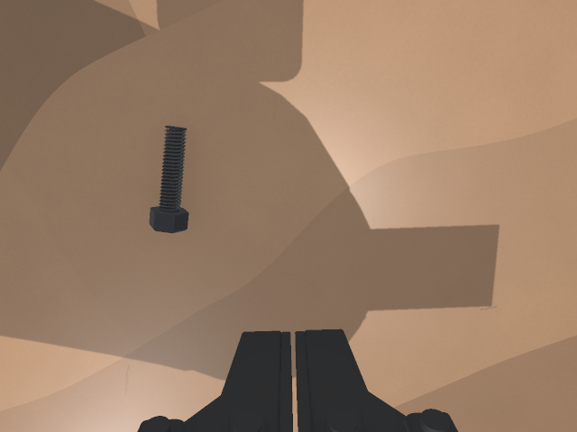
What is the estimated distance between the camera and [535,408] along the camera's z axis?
135mm

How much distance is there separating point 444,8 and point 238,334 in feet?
0.364

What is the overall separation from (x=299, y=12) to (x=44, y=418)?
0.490 ft

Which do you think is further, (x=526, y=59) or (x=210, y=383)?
(x=210, y=383)

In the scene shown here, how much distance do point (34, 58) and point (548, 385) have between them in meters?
0.186

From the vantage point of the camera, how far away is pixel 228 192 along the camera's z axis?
0.115 meters

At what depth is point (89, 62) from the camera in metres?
0.107

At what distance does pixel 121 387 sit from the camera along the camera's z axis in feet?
0.424

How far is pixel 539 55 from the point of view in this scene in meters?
0.109

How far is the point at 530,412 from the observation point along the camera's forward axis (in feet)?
0.443

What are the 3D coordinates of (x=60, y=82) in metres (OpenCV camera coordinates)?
(-0.062, -0.036, 0.108)

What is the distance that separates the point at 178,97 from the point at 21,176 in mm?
51

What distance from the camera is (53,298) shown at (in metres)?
0.122

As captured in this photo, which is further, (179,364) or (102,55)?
(179,364)

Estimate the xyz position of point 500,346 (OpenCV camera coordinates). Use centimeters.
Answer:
(6.9, 4.3, 12.9)

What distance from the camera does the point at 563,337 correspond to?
0.129m

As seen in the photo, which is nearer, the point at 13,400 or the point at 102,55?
the point at 102,55
